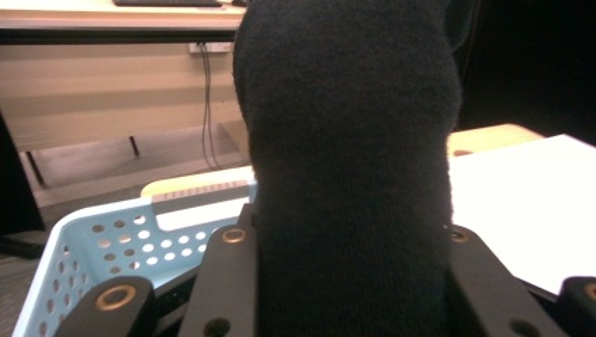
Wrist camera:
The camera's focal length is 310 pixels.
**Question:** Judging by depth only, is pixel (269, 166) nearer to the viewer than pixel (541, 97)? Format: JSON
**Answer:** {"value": true}

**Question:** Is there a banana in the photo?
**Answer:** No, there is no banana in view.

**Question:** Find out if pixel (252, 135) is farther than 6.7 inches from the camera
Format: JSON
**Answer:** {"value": false}

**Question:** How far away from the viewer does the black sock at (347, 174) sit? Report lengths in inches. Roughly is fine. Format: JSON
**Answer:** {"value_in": 2}

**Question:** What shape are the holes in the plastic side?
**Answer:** Round or oval

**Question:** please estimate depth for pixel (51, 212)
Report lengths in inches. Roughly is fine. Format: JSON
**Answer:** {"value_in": 50}

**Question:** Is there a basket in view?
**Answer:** Yes, there is a light blue basket on the left.

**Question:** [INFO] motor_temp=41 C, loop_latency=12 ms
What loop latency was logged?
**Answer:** 12 ms

